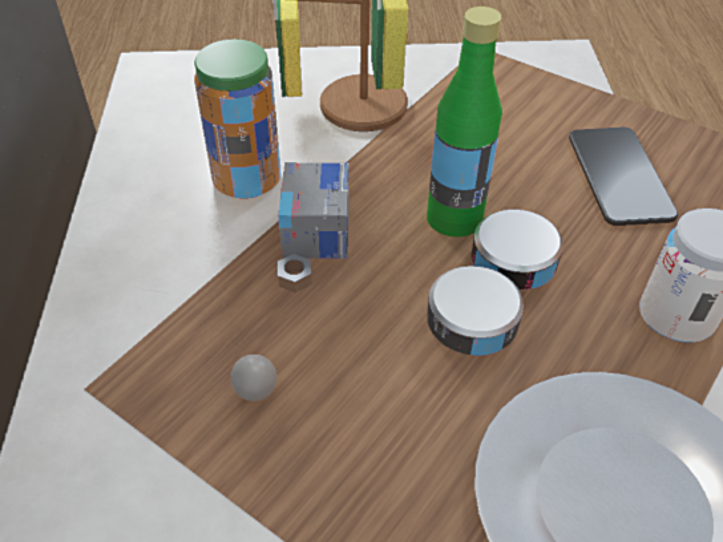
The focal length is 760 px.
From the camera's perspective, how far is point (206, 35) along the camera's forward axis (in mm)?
2464

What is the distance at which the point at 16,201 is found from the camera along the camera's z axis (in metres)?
0.840

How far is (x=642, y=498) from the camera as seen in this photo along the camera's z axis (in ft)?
1.958

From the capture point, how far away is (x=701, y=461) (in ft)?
2.021

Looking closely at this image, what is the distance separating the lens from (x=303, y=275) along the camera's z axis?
73.5 cm

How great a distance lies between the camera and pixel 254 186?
2.689 ft

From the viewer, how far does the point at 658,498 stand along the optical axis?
0.597 meters

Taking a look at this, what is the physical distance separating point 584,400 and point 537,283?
134mm

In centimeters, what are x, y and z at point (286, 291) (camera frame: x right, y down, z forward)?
(-7.4, 2.0, 74.4)

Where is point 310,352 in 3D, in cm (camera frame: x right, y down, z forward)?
(-4.7, 7.5, 69.3)

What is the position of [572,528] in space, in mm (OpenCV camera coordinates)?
(159, 195, 580)

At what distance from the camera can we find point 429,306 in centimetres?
69.4

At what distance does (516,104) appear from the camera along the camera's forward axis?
3.142ft

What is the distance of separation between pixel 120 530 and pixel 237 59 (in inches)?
17.60
